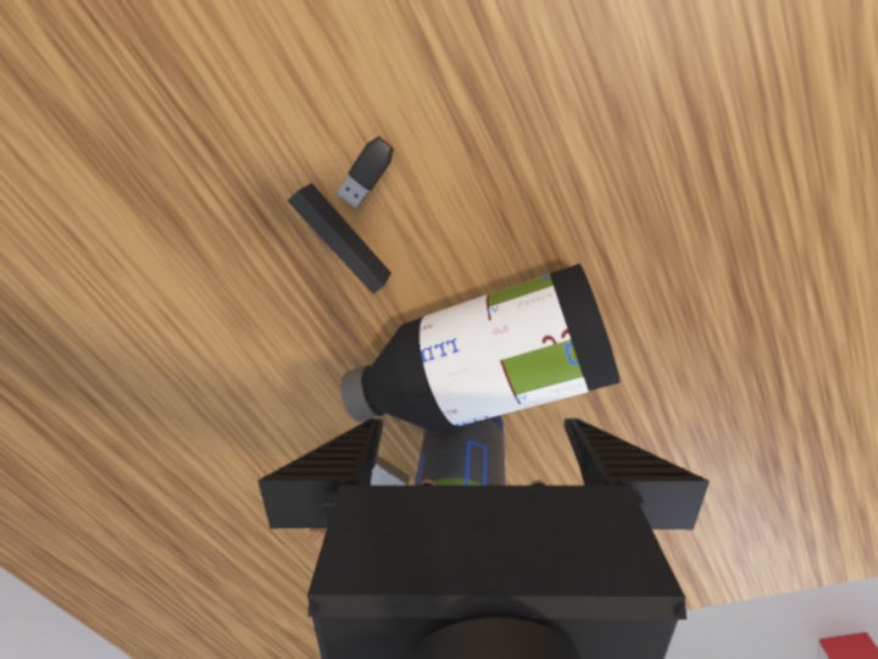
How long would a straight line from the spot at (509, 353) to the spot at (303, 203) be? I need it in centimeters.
12.3 cm.
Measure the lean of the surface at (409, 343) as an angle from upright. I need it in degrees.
25 deg.
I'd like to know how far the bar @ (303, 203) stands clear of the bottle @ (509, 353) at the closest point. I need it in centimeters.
2.2 cm.
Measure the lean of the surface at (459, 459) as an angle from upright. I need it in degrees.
0 deg.
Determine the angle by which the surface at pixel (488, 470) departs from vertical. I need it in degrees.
0 deg.
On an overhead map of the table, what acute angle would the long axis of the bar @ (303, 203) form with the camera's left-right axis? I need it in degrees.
51 deg.
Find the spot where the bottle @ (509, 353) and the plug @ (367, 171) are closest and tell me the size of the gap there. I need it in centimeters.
6.5 cm.
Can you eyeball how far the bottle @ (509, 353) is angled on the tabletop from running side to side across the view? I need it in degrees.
23 deg.
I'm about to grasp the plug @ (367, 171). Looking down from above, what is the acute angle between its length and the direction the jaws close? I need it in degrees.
51 deg.
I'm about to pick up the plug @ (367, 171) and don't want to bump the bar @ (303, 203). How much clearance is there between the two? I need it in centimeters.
0.9 cm.
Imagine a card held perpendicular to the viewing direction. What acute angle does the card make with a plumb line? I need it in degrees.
61 deg.
